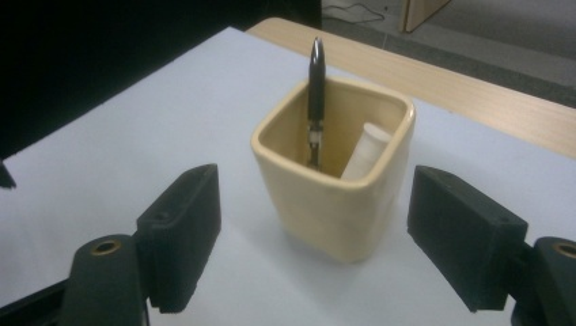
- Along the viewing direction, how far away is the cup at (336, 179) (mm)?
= 153
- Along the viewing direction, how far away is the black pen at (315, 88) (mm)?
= 200
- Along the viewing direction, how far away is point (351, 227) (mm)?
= 189
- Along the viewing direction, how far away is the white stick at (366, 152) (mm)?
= 202
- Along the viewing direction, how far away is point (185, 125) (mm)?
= 374
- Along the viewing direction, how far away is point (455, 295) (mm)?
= 211
